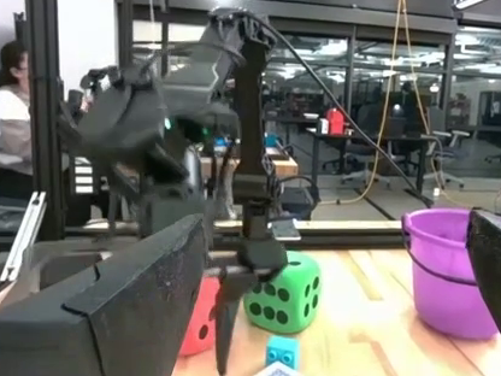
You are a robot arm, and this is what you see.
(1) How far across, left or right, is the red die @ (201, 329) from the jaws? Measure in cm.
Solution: Left 12.5 centimeters
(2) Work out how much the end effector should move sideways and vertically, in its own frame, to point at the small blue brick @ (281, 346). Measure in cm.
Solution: Left 3.7 centimeters, down 25.6 centimeters
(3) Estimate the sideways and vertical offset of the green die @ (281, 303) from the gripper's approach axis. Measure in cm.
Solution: Left 4.2 centimeters, down 26.0 centimeters
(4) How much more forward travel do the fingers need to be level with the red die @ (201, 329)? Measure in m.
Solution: 0.240 meters
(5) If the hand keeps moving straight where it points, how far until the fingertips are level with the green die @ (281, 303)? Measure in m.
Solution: 0.285 meters
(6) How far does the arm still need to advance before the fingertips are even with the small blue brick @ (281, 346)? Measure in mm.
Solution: 214 millimeters
